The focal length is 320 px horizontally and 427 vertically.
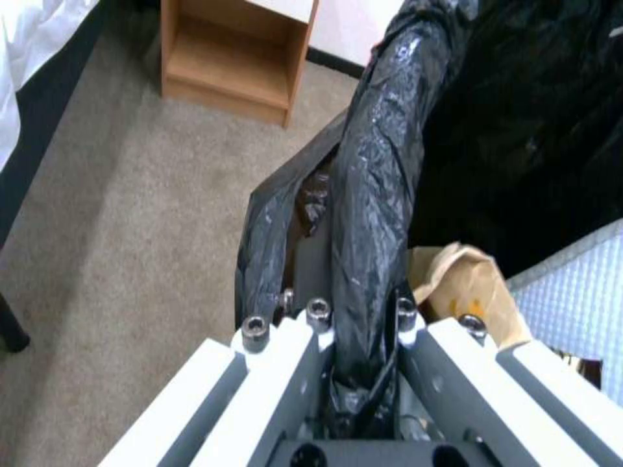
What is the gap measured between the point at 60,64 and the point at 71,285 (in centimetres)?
30.9

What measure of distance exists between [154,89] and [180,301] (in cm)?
53.8

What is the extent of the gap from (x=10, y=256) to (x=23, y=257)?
0.020 meters

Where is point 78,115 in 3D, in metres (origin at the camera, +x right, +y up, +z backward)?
(-0.590, 0.221, -0.792)

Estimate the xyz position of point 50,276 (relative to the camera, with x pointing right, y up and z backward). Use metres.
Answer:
(-0.501, -0.065, -0.599)

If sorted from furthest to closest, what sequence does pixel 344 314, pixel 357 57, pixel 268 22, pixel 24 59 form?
pixel 357 57, pixel 268 22, pixel 24 59, pixel 344 314

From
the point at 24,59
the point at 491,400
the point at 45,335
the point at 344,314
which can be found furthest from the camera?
the point at 45,335

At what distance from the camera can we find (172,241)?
0.725 metres

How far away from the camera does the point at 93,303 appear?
0.605 metres

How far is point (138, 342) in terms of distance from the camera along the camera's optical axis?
1.968 feet

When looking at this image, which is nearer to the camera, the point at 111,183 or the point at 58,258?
the point at 58,258

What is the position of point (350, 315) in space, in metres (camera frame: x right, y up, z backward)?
(0.011, -0.017, -0.087)

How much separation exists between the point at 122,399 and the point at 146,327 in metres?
0.106

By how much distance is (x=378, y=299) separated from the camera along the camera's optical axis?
88mm

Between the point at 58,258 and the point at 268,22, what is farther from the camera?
the point at 268,22

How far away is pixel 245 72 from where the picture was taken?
1.017 meters

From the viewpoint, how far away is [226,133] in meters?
0.952

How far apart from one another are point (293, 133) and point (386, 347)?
101.3 cm

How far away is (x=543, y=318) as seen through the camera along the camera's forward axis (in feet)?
0.637

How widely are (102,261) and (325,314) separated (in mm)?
704

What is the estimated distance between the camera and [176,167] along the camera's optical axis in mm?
826

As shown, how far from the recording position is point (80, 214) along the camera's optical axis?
67.7 centimetres

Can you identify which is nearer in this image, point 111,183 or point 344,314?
point 344,314
